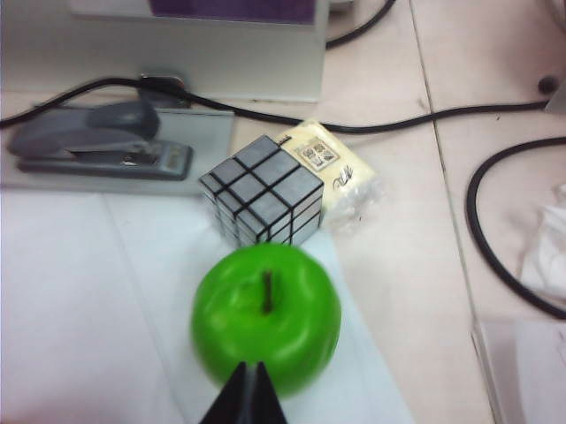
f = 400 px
If arms enter from the left and right edges of the photo and the nearer arm always does the grasp, should the left arm take the grey stapler at x=102, y=142?
Answer: Yes.
In standard pixel coordinates, does the grey stapler at x=102, y=142 have a smaller x-coordinate than the small packet at x=340, y=177?
Answer: Yes.
